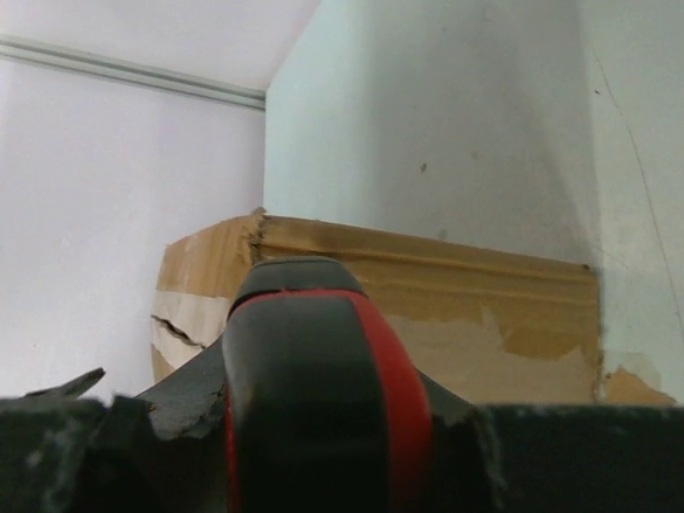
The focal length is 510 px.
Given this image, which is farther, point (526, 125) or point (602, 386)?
point (526, 125)

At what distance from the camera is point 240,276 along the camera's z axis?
221 mm

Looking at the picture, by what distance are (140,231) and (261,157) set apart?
11.37 inches

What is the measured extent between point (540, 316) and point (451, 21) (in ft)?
0.982

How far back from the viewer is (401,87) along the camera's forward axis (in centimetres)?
51.7

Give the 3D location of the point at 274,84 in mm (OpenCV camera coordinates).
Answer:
(-129, -323, 937)

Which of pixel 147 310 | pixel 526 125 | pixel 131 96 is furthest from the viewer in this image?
pixel 131 96

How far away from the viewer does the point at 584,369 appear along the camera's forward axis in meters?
0.282

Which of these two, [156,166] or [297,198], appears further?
[156,166]

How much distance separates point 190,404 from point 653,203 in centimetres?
27.5

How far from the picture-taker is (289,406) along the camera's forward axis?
2.33 inches

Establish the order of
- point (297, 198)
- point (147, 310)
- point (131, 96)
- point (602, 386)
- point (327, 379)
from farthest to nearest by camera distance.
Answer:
1. point (131, 96)
2. point (147, 310)
3. point (297, 198)
4. point (602, 386)
5. point (327, 379)

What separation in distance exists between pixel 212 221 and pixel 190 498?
0.909 meters

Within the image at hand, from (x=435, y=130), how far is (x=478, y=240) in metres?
0.121

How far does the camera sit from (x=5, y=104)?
0.808 meters

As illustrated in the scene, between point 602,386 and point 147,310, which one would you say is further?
point 147,310

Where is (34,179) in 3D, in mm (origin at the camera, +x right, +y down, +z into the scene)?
(-518, -130, 804)

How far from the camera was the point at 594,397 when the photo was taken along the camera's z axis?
28.6 cm

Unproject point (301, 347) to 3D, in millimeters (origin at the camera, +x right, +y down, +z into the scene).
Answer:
(-6, 12, 66)

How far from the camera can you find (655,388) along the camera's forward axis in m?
0.262

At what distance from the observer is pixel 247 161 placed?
3.268 ft

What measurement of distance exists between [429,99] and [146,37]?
59.8cm

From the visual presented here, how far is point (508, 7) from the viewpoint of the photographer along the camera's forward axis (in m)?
0.387
